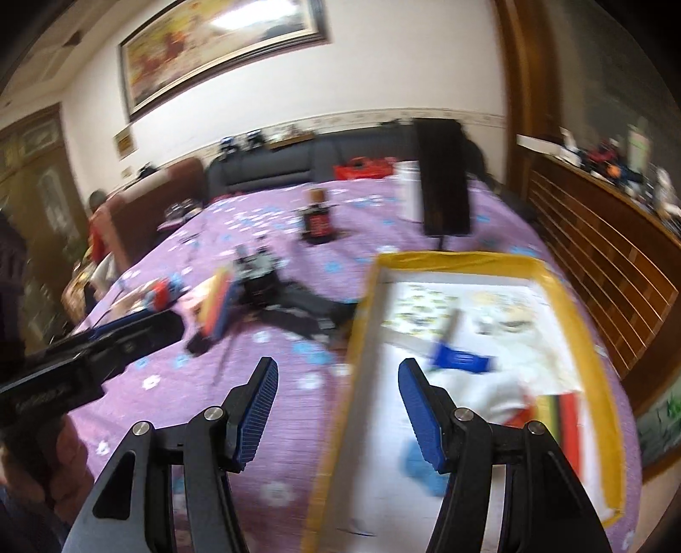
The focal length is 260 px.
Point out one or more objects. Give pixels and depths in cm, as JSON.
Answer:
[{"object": "lemon-print tissue pack", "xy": [419, 313], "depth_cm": 24.9}, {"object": "blue packet", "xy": [462, 362], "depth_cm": 19.8}, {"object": "white sock", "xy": [502, 383], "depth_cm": 14.4}]

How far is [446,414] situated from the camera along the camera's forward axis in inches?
2.98

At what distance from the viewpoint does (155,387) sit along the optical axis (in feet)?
0.802

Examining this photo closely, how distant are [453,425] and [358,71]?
1888 millimetres

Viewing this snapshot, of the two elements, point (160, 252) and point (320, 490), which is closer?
point (320, 490)

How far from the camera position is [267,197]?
2.425 ft

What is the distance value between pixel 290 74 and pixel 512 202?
1580 millimetres

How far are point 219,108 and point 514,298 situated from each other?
6.985ft

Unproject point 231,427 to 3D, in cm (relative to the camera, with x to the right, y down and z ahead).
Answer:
(-3.3, 4.3, 7.1)

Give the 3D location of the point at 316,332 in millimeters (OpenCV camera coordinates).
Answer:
(-20, 39, 264)

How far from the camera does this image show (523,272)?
0.277 meters

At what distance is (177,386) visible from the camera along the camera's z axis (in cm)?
24.6

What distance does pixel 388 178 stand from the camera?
704mm

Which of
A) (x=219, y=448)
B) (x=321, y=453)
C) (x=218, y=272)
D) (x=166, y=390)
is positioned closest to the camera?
(x=219, y=448)

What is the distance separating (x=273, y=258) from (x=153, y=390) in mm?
230

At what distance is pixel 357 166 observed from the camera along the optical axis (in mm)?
1187

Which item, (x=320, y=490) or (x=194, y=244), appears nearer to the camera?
(x=320, y=490)

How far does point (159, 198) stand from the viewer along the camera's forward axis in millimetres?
1332
